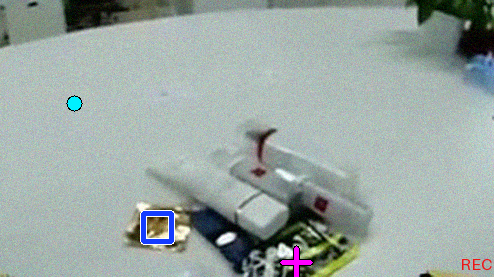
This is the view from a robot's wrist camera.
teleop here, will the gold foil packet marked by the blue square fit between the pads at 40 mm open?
No

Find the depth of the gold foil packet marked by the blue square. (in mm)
354 mm

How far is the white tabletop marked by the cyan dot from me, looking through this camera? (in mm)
607 mm

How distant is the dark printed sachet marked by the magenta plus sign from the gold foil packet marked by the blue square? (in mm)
144 mm

